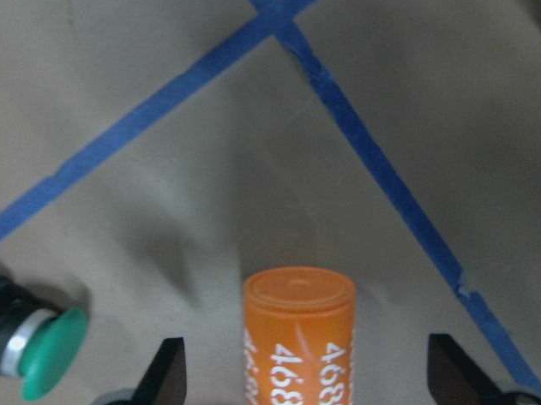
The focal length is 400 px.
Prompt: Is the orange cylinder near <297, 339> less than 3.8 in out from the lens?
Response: no

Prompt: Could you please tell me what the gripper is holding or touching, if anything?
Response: The gripper doesn't appear to be holding anything, as its dark fingers are open at the bottom edge of the view.

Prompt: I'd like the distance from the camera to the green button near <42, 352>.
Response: Somewhere near 6.2 in.

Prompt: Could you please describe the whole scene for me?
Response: An orange cylinder printed with white numbers stands on a grey surface, between two dark gripper fingers at the bottom of the view. Strips of blue tape run across the surface and meet near the top. At the lower left is a partly visible object with a green round cap, a silver ring and a black body.

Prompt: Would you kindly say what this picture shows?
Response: The picture shows a close view of a grey surface marked with blue tape, with an orange cylinder bearing white numbers between dark gripper fingers and a green-capped object at the left.

